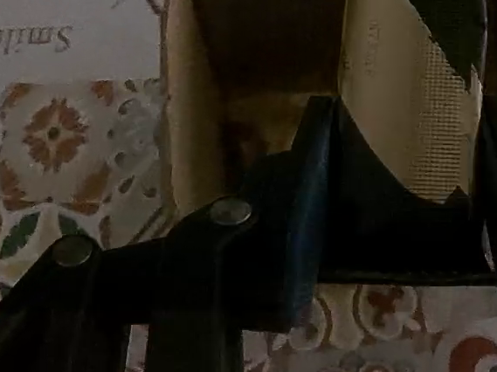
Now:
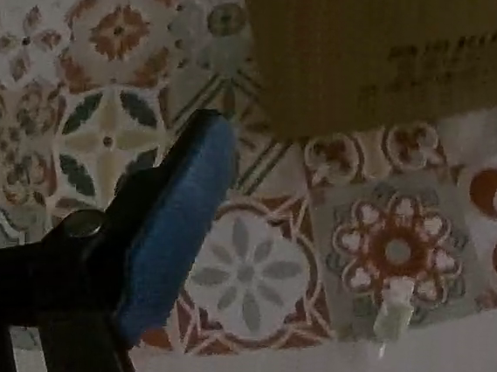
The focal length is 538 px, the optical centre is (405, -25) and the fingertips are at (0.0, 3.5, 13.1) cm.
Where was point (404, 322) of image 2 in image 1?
out of view
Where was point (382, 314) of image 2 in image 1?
out of view
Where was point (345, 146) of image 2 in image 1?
[312, 308]
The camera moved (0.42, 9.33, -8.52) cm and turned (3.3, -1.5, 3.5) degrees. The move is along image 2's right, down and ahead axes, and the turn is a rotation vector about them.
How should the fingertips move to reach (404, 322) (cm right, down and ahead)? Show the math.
Match in image 1: out of view, so can't triangulate
Depth by eye: about 25.0 cm
Right of the camera: about 0.0 cm
Down from the camera: about 18.9 cm
From the fingertips = (right, down, depth) - fingertips = (0.0, 18.9, 25.0) - (0.0, 3.5, 13.1) = (0.0, 15.4, 11.9) cm
Would closing now pinch that exact spot? no
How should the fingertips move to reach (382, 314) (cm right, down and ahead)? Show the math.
Match in image 1: out of view, so can't triangulate
Depth by eye: about 25.0 cm
Right of the camera: about -1.2 cm
Down from the camera: about 18.4 cm
From the fingertips = (right, down, depth) - fingertips = (-1.2, 18.4, 25.0) - (0.0, 3.5, 13.1) = (-1.2, 14.9, 11.9) cm
Would closing now pinch that exact spot? no
